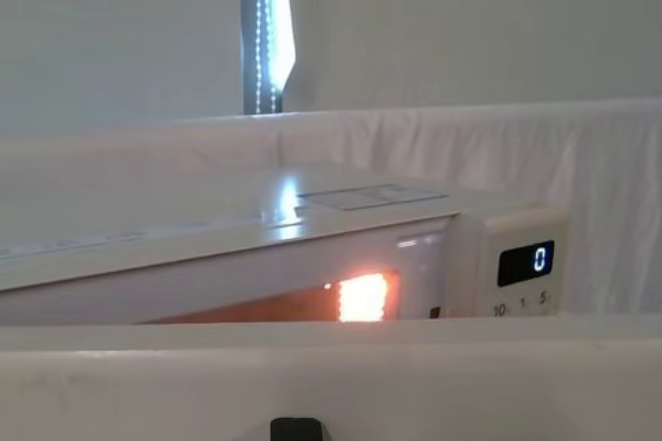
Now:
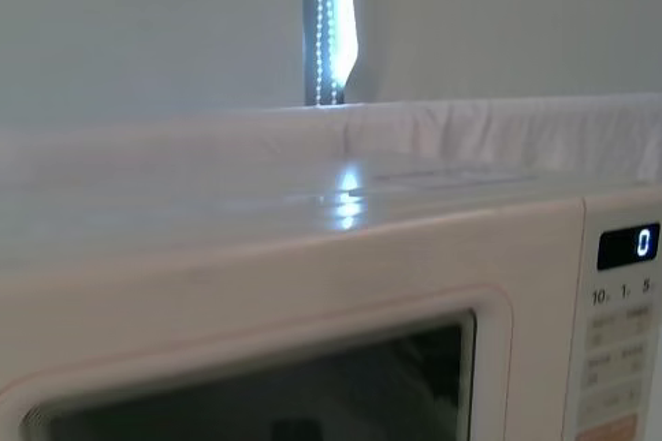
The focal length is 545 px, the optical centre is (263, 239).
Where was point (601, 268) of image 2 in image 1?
[501, 284]
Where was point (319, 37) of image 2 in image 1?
[258, 42]
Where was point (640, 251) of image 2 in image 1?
[537, 267]
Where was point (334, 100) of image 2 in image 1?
[273, 104]
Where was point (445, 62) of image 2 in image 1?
[380, 68]
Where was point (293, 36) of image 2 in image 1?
[231, 41]
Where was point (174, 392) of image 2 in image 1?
hidden
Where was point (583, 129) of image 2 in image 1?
[506, 136]
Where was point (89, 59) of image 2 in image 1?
[22, 61]
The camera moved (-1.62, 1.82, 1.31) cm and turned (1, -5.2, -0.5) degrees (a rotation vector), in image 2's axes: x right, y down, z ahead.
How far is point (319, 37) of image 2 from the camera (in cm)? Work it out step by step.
In image 1: (258, 42)
Lens distortion: small
With the camera's turn undone = (258, 42) rotated by (-1, 5.2, 0.5) degrees = (309, 52)
Parallax in y = 52 - 37 = 15 px
Pixels from centre = 52 - 239 = -187 px
Depth = (focal length · move down - pixels from centre · move ahead) / parallax = (545 · 1.82 - (-187) · 1.31) / 15 = (991.9 - (-244.97)) / 15 = 1236.87 / 15 = 82.5 cm
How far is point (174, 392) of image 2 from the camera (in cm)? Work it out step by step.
In image 1: hidden, so can't triangulate
Depth by eye ≈ 23.1 cm
